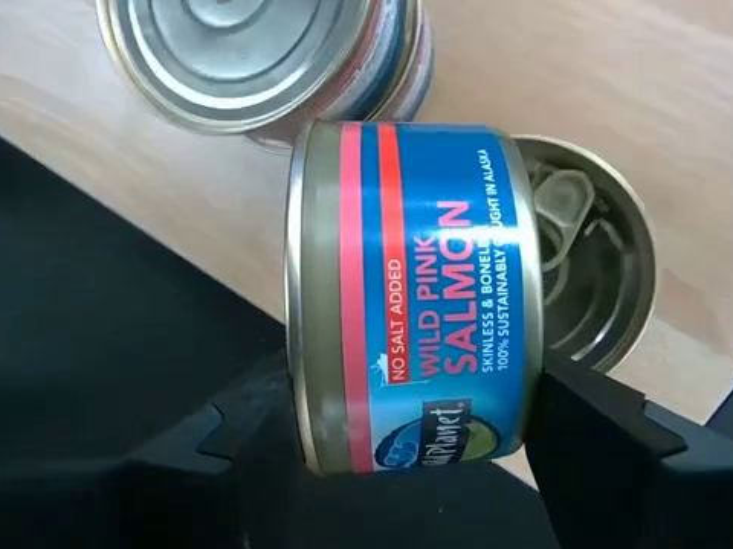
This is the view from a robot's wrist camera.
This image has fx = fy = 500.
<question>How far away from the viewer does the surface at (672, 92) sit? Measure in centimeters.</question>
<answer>17.5</answer>
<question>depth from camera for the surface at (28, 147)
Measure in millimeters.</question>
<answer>277</answer>
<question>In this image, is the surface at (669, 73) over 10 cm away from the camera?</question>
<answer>yes</answer>
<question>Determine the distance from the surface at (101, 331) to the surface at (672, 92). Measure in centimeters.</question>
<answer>34.0</answer>
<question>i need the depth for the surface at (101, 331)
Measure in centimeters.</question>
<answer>32.9</answer>
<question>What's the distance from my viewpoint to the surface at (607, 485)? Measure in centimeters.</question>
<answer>6.9</answer>
